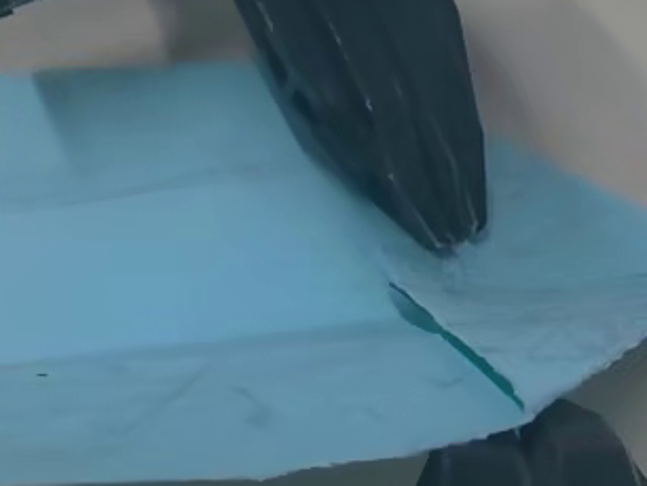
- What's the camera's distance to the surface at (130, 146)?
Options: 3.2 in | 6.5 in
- 6.5 in
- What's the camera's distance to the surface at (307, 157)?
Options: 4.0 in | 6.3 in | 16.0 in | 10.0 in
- 6.3 in
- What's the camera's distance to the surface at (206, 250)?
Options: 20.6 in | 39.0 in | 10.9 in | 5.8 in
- 5.8 in
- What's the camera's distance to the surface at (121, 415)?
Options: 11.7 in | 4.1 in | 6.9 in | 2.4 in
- 4.1 in
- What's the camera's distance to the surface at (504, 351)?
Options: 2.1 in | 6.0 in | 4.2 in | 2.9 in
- 4.2 in
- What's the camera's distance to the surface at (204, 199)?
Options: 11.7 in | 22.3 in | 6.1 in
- 6.1 in
